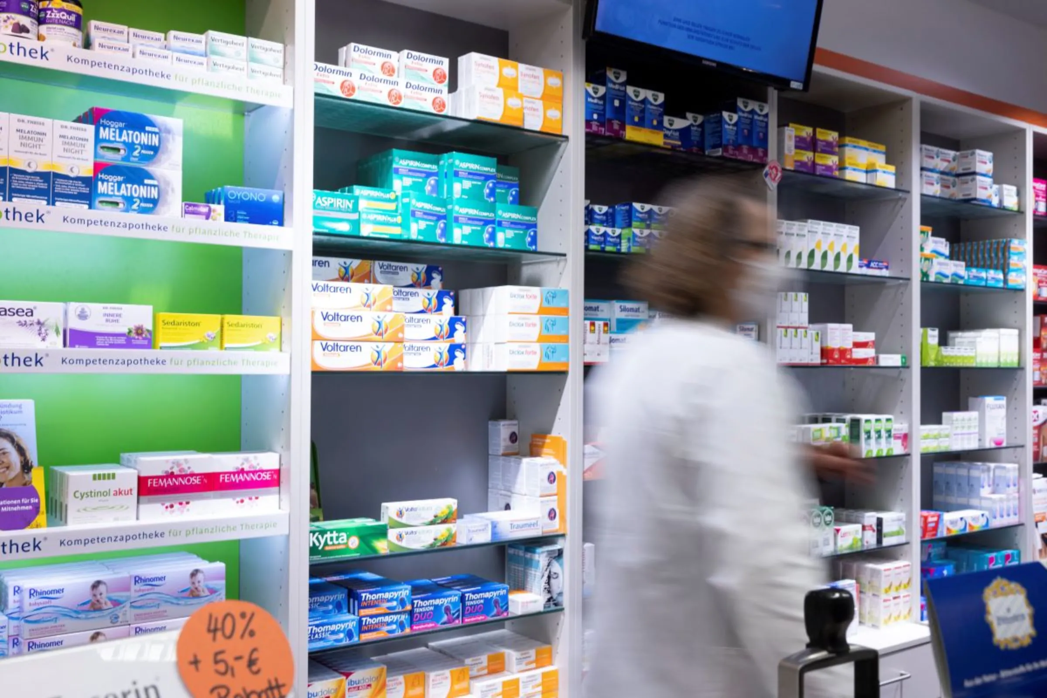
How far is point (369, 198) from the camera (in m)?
3.105
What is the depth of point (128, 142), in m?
2.568
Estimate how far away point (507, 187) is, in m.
3.490
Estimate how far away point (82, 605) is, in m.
2.453
